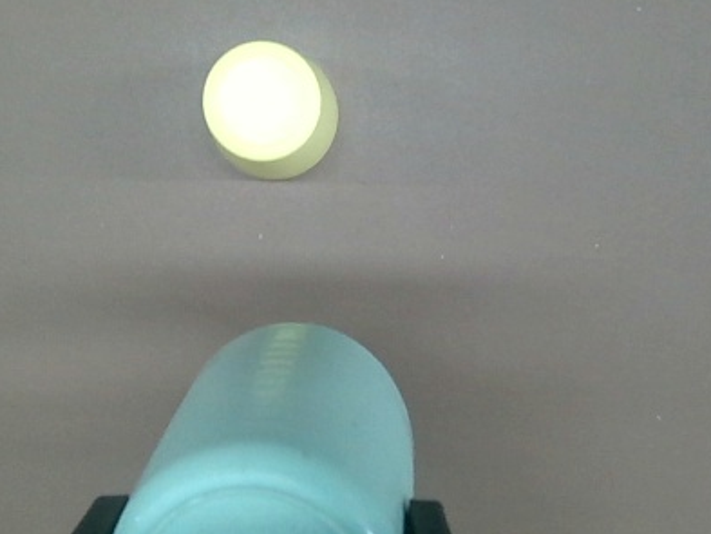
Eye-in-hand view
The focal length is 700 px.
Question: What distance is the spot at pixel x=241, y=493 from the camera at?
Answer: about 12.4 centimeters

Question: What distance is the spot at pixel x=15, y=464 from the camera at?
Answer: about 43.4 centimeters

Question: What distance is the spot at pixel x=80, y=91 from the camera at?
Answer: about 40.6 centimeters

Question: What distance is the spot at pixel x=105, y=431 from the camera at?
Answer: about 43.4 centimeters

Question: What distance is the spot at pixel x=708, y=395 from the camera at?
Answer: about 44.8 centimeters

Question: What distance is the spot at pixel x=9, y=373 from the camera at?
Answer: about 42.6 centimeters

